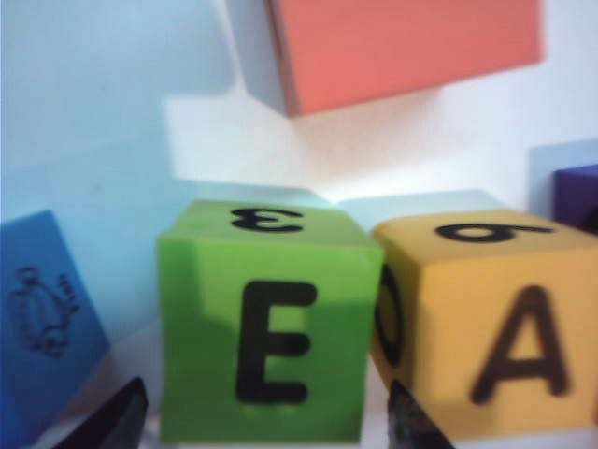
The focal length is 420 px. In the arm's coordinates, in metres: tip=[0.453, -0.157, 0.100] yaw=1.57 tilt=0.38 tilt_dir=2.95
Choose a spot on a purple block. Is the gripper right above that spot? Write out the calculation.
Purple block: pixel (576, 184)
Spot straight below the gripper: (265, 386)
Error right in the image ≈ 0.097 m
Error up in the image ≈ 0.048 m
Image right, in the arm's axes = (cos(yaw), sin(yaw)) = (cos(1.57), sin(1.57)) = (0.001, 1.000)
Image up, in the arm's axes = (-sin(yaw), cos(yaw)) = (-1.000, 0.001)
Move = error right × image right + error up × image up = 0.097 × (0.001, 1.000) + 0.048 × (-1.000, 0.001) = (-0.048, 0.097) m
Target = tip + move = (0.453, -0.157) + (-0.048, 0.097) = (0.405, -0.060) m
Length of the move = √((-0.048)² + 0.097²) = 0.108 m
Lined up (within 0.02 m)? 0.108 ≥ 0.02, so no
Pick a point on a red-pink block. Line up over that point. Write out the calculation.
Red-pink block: pixel (346, 51)
Spot straight below the gripper: (265, 386)
Error right in the image ≈ 0.015 m
Error up in the image ≈ 0.073 m
Image right, in the arm's axes = (cos(yaw), sin(yaw)) = (cos(1.57), sin(1.57)) = (0.001, 1.000)
Image up, in the arm's axes = (-sin(yaw), cos(yaw)) = (-1.000, 0.001)
Move = error right × image right + error up × image up = 0.015 × (0.001, 1.000) + 0.073 × (-1.000, 0.001) = (-0.073, 0.015) m
Target = tip + move = (0.453, -0.157) + (-0.073, 0.015) = (0.380, -0.142) m
Length of the move = √((-0.073)² + 0.015²) = 0.075 m
Already lined up (within 0.02 m)? 0.075 ≥ 0.02, so no
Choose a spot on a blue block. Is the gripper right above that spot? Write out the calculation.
Blue block: pixel (52, 345)
Spot straight below the gripper: (265, 386)
Error right in the image ≈ -0.058 m
Error up in the image ≈ 0.001 m
Image right, in the arm's axes = (cos(yaw), sin(yaw)) = (cos(1.57), sin(1.57)) = (0.001, 1.000)
Image up, in the arm's axes = (-sin(yaw), cos(yaw)) = (-1.000, 0.001)
Move = error right × image right + error up × image up = -0.058 × (0.001, 1.000) + 0.001 × (-1.000, 0.001) = (-0.001, -0.058) m
Target = tip + move = (0.453, -0.157) + (-0.001, -0.058) = (0.452, -0.215) m
Length of the move = √((-0.001)² + (-0.058)²) = 0.058 m
Lined up (within 0.02 m)? 0.058 ≥ 0.02, so no
